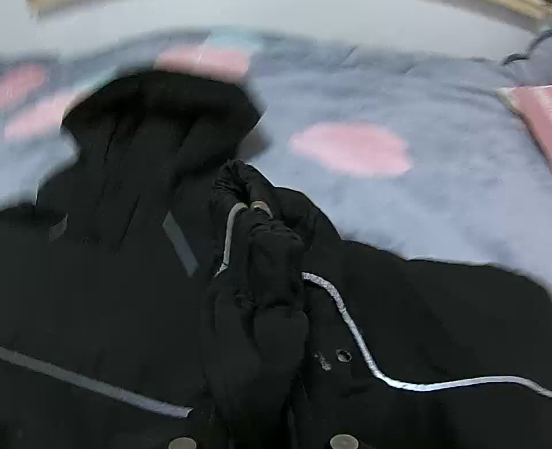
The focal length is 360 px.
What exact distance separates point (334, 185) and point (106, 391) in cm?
29.7

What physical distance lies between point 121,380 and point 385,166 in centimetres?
36.3

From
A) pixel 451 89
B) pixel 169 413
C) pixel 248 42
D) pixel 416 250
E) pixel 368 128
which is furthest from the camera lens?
pixel 248 42

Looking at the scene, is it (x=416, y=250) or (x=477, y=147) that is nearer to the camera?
(x=416, y=250)

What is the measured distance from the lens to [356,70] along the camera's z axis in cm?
65.5

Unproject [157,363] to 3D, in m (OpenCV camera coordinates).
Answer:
(-0.078, 0.090, 0.211)

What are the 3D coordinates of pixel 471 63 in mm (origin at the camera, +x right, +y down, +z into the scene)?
(445, -389, 669)

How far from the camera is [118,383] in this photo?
199 mm

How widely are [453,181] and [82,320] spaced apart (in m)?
0.422

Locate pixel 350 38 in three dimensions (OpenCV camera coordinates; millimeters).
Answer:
(180, -454, 763)

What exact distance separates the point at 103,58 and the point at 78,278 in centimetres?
76.3

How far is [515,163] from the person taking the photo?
1.447ft

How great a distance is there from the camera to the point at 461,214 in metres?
0.354

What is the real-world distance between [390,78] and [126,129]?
49.0cm

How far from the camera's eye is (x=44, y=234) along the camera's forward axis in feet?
0.994

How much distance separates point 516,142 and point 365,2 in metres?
0.465

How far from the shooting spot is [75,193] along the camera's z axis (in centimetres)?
33.4

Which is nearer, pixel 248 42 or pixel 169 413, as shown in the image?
pixel 169 413

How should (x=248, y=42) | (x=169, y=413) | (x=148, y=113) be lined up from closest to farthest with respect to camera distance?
(x=169, y=413), (x=148, y=113), (x=248, y=42)

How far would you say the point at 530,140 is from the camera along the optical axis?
49.7cm

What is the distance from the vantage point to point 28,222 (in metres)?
0.314

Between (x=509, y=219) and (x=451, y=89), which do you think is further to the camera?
(x=451, y=89)

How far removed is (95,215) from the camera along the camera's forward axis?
1.035 ft
